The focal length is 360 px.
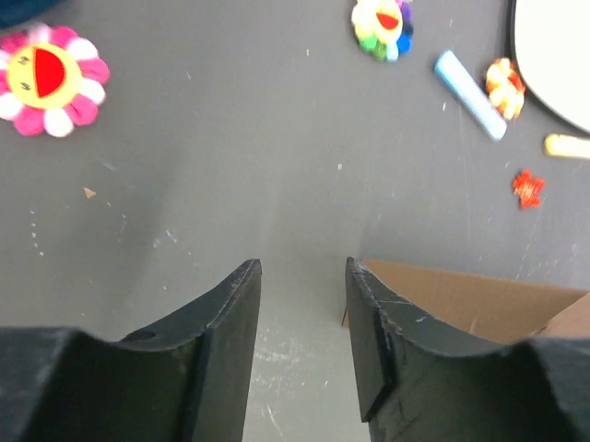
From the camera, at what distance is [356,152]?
1.092 feet

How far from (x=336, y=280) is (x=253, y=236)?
0.272ft

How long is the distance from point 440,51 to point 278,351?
14.14 inches

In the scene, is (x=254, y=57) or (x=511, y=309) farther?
(x=254, y=57)

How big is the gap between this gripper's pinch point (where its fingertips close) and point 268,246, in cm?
13.8

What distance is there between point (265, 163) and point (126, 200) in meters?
0.11

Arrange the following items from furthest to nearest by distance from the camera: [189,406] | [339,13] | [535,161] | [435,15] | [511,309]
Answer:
[535,161] → [435,15] → [339,13] → [511,309] → [189,406]

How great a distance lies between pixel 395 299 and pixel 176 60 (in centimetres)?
25.2

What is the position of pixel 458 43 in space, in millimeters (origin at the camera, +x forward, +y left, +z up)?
(413, -184, 206)

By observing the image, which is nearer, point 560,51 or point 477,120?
point 477,120

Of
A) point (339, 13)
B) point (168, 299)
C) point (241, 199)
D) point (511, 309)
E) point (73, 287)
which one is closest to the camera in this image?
point (511, 309)

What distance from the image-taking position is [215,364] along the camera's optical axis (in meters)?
0.07

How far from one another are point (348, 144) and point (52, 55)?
227 mm

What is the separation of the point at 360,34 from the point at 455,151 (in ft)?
0.53

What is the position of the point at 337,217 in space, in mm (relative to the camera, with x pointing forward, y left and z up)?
(317, -33, 3)

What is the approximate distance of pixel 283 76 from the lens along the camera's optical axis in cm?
30.8

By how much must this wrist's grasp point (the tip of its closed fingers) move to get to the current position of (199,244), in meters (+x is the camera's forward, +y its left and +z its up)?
(0.113, 0.074, 0.002)

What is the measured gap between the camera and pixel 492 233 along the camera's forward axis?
40.3 cm

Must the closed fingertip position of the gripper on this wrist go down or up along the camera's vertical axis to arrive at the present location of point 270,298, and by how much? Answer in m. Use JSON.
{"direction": "down", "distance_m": 0.041}

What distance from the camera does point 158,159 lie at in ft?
0.84

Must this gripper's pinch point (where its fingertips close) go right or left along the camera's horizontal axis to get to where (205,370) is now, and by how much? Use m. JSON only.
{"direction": "left", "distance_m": 0.018}

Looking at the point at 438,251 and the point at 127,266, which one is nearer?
the point at 127,266

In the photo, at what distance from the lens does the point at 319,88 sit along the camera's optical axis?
0.32 m

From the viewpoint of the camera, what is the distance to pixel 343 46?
0.34m

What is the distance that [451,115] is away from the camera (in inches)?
15.50

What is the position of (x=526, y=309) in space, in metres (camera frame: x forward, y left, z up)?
(0.177, -0.113, -0.044)

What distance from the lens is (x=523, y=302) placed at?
7.11 inches
